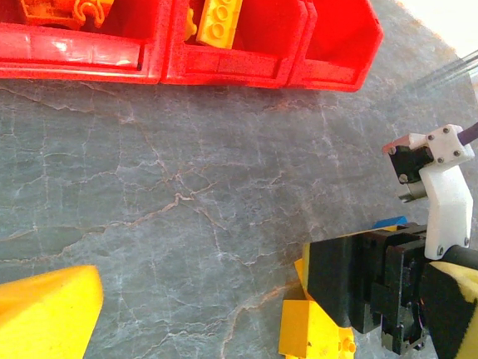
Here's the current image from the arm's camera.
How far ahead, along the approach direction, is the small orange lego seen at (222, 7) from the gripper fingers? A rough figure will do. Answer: 25 centimetres
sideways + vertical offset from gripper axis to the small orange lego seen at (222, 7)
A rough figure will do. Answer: left by 3 centimetres, up by 7 centimetres
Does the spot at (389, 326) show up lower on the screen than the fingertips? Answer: yes
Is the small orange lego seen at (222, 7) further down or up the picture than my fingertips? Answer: up
